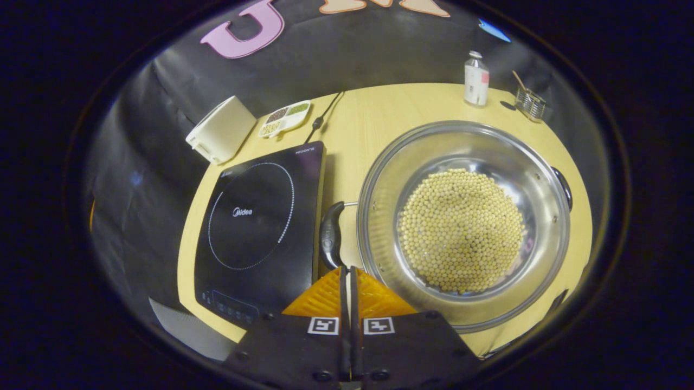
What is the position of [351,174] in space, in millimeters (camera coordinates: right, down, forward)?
(6, -46, 293)

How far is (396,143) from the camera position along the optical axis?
20.3 centimetres

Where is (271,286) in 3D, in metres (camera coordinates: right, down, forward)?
(-0.092, 0.120, 0.172)

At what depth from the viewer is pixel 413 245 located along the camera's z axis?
0.664ft

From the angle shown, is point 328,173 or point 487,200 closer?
point 487,200

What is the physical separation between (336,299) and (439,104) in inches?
18.82

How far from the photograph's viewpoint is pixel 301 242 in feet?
0.633

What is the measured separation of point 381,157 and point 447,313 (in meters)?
0.231

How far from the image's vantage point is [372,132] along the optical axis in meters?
0.334

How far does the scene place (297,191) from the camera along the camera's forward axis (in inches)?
9.08

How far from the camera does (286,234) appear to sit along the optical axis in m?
0.203

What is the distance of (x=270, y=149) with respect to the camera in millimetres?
397

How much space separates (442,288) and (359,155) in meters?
0.277

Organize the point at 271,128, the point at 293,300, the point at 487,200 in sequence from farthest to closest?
1. the point at 271,128
2. the point at 487,200
3. the point at 293,300

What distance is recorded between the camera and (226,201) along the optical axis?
26.5cm

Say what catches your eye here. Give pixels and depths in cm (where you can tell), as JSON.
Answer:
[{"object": "table", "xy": [380, 108], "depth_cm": 37.4}, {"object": "black induction cooktop", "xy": [260, 216], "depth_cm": 22.6}, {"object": "cloth", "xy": [347, 60]}, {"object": "bean-filled steel pot", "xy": [461, 222], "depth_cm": 19.7}]

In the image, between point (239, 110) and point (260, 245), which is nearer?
point (260, 245)

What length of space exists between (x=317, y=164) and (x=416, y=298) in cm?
23.8
